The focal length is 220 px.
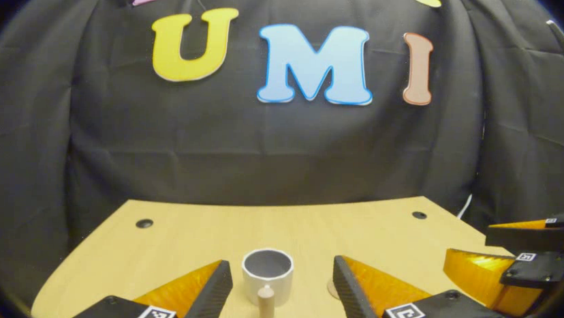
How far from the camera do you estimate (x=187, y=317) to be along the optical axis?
0.061 m

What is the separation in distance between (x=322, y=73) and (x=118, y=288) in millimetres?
838

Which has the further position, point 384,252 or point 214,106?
point 214,106

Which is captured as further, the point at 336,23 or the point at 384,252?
the point at 336,23

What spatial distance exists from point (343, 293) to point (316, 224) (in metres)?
0.538

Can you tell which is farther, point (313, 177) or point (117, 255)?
point (313, 177)

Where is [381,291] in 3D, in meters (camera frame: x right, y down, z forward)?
(0.051, 0.075, 0.082)

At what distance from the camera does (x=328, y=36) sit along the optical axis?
582 mm

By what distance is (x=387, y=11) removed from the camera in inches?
20.94

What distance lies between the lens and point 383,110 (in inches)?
25.36

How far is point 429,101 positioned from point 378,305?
0.812 m

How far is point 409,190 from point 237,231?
0.661 m

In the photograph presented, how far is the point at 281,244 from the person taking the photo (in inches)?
20.45

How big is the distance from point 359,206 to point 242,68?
2.135ft

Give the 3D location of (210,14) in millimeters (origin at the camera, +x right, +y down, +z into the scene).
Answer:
(-227, -530, 529)

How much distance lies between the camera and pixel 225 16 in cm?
53.6

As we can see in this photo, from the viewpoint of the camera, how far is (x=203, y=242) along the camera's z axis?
51.1cm

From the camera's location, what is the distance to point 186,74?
22.97 inches

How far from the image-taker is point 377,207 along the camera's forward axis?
70.8 centimetres

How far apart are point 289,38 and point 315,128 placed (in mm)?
335

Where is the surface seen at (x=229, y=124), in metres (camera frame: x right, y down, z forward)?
(-0.161, -0.120, 0.645)
